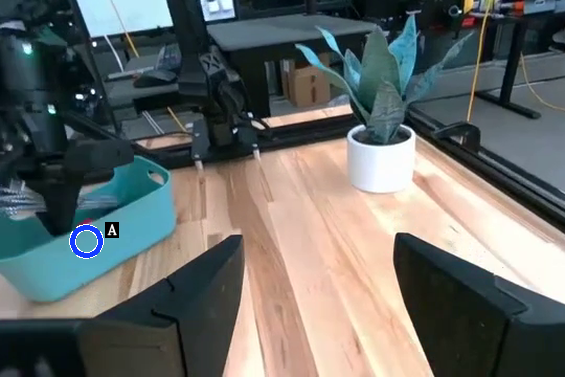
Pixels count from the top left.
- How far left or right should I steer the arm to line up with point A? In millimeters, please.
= left 230
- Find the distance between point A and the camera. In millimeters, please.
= 359
